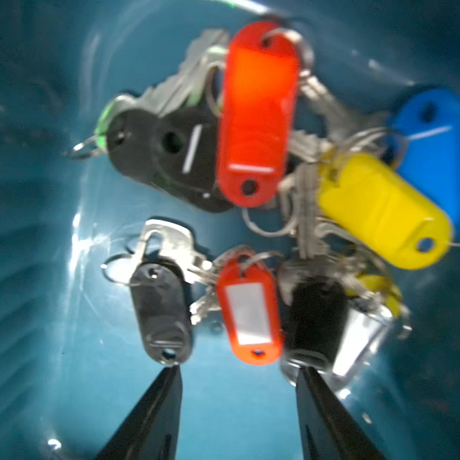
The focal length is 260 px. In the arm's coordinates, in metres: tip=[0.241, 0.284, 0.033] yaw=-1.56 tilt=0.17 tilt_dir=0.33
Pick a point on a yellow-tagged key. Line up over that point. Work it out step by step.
Yellow-tagged key: at (373, 203)
Spot straight below the gripper: (249, 357)
Offset right in the picture ≈ 0.038 m
Offset up in the picture ≈ 0.062 m
Picture right, in the arm's axes = (cos(yaw), sin(yaw)) = (cos(-1.56), sin(-1.56)) = (0.011, -1.000)
Picture up, in the arm's axes = (-sin(yaw), cos(yaw)) = (1.000, 0.011)
Move = offset right × picture right + offset up × picture up = 0.038 × (0.011, -1.000) + 0.062 × (1.000, 0.011) = (0.062, -0.037) m
Goal = tip + move = (0.241, 0.284) + (0.062, -0.037) = (0.303, 0.247) m
Length of the move = √(0.062² + (-0.037)²) = 0.072 m
Already lined up (within 0.02 m)? 0.072 ≥ 0.02, so no
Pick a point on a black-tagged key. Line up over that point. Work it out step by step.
Black-tagged key: at (158, 294)
Spot straight below the gripper: (249, 357)
Offset right in the picture ≈ -0.035 m
Offset up in the picture ≈ 0.026 m
Picture right, in the arm's axes = (cos(yaw), sin(yaw)) = (cos(-1.56), sin(-1.56)) = (0.011, -1.000)
Picture up, in the arm's axes = (-sin(yaw), cos(yaw)) = (1.000, 0.011)
Move = offset right × picture right + offset up × picture up = -0.035 × (0.011, -1.000) + 0.026 × (1.000, 0.011) = (0.026, 0.035) m
Goal = tip + move = (0.241, 0.284) + (0.026, 0.035) = (0.267, 0.319) m
Length of the move = √(0.026² + 0.035²) = 0.044 m
Already lined up (within 0.02 m)? 0.044 ≥ 0.02, so no
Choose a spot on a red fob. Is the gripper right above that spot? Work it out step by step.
Red fob: at (263, 61)
Spot straight below the gripper: (249, 357)
Offset right in the picture ≈ 0.003 m
Offset up in the picture ≈ 0.096 m
Picture right, in the arm's axes = (cos(yaw), sin(yaw)) = (cos(-1.56), sin(-1.56)) = (0.011, -1.000)
Picture up, in the arm's axes = (-sin(yaw), cos(yaw)) = (1.000, 0.011)
Move = offset right × picture right + offset up × picture up = 0.003 × (0.011, -1.000) + 0.096 × (1.000, 0.011) = (0.096, -0.002) m
Goal = tip + move = (0.241, 0.284) + (0.096, -0.002) = (0.337, 0.282) m
Length of the move = √(0.096² + (-0.002)²) = 0.096 m
Lined up (within 0.02 m)? 0.096 ≥ 0.02, so no
